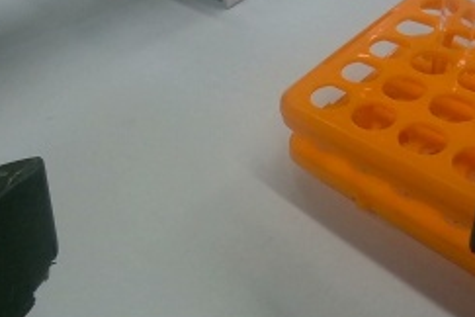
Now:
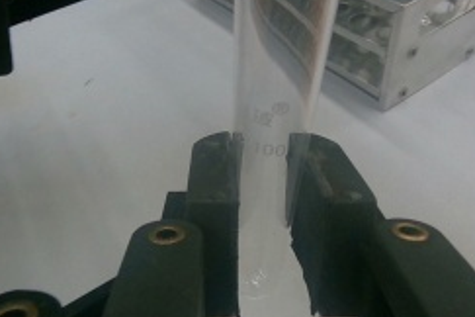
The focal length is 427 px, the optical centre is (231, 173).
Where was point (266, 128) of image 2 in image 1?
moved
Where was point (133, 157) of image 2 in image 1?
[32, 69]
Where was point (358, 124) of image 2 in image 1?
[208, 19]
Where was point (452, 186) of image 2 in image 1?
[271, 45]
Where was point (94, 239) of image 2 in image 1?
[1, 122]
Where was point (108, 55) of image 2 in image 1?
[12, 8]
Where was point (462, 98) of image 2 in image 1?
out of view
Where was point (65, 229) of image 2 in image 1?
out of view
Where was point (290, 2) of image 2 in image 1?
moved
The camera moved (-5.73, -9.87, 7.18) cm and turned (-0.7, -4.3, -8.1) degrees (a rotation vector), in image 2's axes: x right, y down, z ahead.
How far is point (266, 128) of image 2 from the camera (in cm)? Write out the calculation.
Match in image 1: it moved, so can't triangulate
Estimated depth ≈ 7.8 cm
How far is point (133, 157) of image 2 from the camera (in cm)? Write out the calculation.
Match in image 1: (32, 69)
Lens distortion: small
With the camera's turn undone = (32, 69) rotated by (0.7, 4.3, 8.1) degrees = (85, 43)
Parallax in y = 43 - 157 = -114 px
Pixels from centre = 43 - 173 = -130 px
Depth = (focal length * move down - pixels from centre * move ahead) / parallax = (427 * (-9.87) - (-130) * 7.18) / (-114) = (-4214.49 - (-933.4)) / (-114) = -3281.09 / (-114) = 28.8 cm
